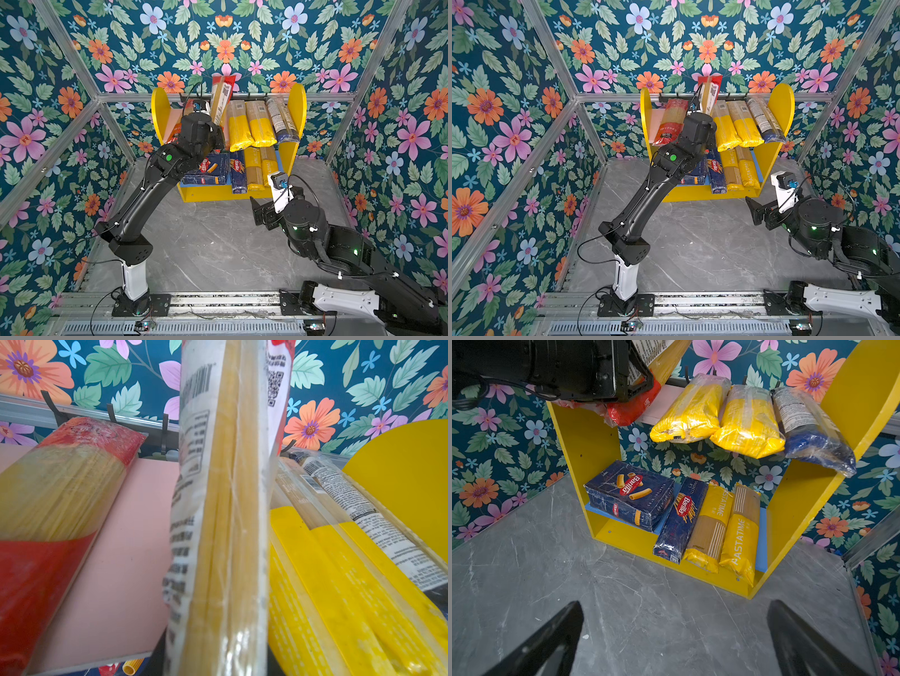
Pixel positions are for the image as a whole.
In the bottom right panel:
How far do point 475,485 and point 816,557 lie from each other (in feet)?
3.770

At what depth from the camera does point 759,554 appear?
1.484 feet

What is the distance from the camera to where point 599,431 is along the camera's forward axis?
19.18 inches

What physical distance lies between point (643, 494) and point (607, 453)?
0.183 meters

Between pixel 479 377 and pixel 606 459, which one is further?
pixel 606 459

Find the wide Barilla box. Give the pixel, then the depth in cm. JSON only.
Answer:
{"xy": [629, 494], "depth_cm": 46.9}

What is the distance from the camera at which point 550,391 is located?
0.171m

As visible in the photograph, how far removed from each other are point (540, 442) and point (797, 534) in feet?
3.044

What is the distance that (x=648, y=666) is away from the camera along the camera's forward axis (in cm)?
41.0

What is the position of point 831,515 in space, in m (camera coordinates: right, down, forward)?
(0.508, 0.020, 0.619)

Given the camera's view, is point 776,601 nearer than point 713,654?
Yes

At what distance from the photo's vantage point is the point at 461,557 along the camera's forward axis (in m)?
0.541

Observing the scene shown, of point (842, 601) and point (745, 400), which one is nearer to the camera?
point (745, 400)

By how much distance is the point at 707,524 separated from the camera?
461 mm

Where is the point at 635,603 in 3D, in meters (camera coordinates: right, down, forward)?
(-0.102, 0.230, 0.494)

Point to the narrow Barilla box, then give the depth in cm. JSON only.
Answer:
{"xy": [680, 520], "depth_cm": 44.8}

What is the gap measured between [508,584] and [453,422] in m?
0.455

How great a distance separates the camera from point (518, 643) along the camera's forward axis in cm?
41.5

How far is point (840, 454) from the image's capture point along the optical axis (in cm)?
21.7
